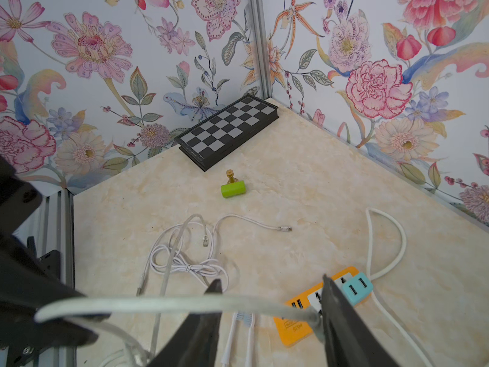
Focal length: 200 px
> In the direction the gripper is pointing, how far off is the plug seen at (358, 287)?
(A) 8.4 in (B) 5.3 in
(B)
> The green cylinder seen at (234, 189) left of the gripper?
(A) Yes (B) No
(A)
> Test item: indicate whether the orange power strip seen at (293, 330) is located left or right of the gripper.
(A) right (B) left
(A)
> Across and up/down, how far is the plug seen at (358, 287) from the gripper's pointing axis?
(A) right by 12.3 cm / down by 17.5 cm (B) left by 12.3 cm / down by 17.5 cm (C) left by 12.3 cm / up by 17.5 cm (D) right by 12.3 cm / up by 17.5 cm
(A)
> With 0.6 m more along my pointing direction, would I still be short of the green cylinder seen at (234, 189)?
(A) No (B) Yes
(A)
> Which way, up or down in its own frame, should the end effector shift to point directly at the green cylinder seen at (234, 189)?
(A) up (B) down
(B)
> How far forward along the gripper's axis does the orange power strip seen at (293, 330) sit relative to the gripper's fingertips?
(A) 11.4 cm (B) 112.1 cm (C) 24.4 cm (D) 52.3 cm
(A)
